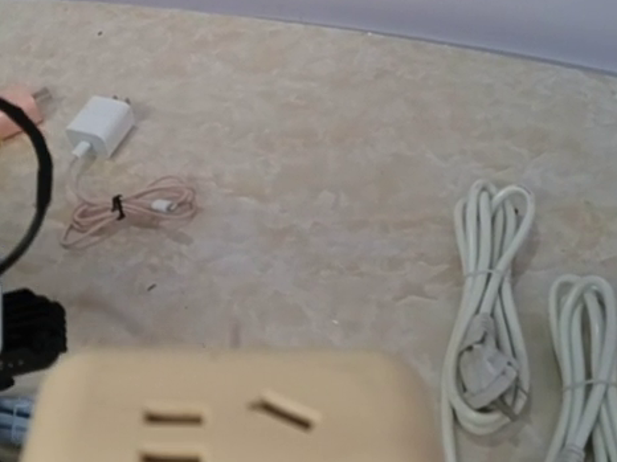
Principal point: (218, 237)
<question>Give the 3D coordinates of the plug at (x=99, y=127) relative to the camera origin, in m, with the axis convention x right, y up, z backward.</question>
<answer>(-0.095, 0.088, -0.533)</answer>
